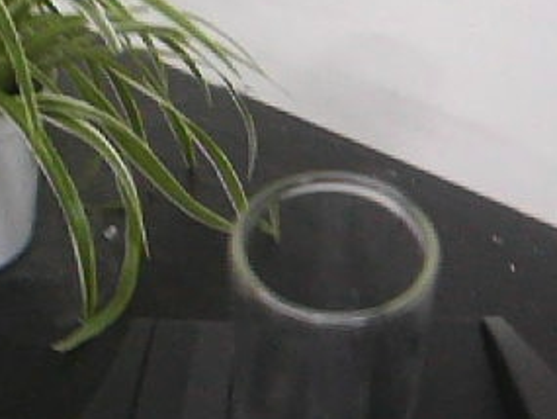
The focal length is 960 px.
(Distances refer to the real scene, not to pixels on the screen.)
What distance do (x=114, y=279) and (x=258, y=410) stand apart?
609 millimetres

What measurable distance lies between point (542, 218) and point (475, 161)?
0.245 feet

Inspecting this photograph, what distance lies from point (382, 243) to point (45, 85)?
0.555 m

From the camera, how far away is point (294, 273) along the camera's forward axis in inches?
3.85

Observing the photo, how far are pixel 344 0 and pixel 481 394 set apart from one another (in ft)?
2.608

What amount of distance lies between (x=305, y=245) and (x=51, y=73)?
0.574 m

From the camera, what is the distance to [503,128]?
80.5cm

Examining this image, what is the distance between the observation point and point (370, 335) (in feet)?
0.294

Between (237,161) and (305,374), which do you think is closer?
(305,374)

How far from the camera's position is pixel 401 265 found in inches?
3.83

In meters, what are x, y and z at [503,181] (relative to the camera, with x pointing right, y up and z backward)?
(0.193, 0.024, -0.824)

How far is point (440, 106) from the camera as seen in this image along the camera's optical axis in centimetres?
83.9

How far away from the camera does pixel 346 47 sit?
883 mm

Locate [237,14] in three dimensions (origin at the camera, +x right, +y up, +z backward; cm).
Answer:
(-4.2, 19.6, -96.1)

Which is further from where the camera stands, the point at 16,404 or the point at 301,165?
the point at 301,165

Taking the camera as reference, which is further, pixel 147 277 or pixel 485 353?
pixel 147 277

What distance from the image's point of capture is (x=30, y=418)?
571 millimetres

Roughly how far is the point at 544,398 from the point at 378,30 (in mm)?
782

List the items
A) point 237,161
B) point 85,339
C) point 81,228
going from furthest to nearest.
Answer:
point 237,161 → point 85,339 → point 81,228

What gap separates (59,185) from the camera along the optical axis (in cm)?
54.5

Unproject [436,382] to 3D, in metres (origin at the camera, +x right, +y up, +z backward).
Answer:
(0.016, -0.018, -0.101)

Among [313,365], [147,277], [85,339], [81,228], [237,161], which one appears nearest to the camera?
[313,365]

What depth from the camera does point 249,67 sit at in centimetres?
98.1
